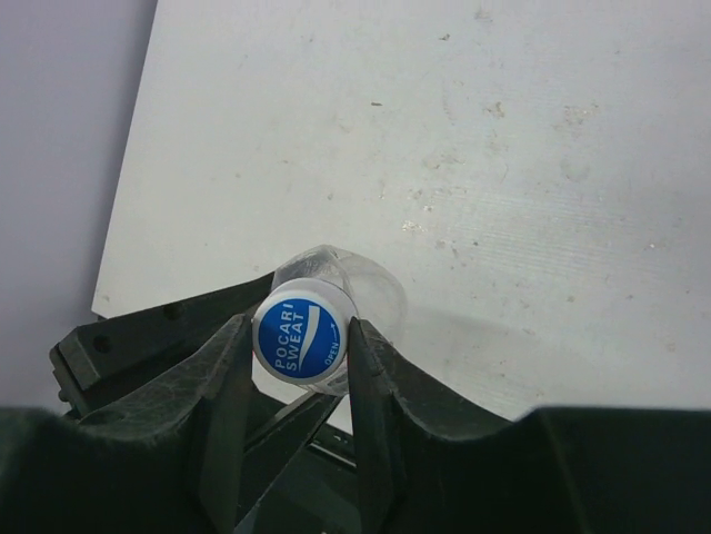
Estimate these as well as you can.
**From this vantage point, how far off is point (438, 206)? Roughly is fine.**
49 centimeters

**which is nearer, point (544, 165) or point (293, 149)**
point (544, 165)

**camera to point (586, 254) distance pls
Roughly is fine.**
43 centimeters

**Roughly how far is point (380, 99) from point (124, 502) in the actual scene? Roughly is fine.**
52 centimeters

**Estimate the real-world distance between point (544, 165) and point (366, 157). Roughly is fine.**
18 centimeters

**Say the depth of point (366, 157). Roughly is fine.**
52 centimeters

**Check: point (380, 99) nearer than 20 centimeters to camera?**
no

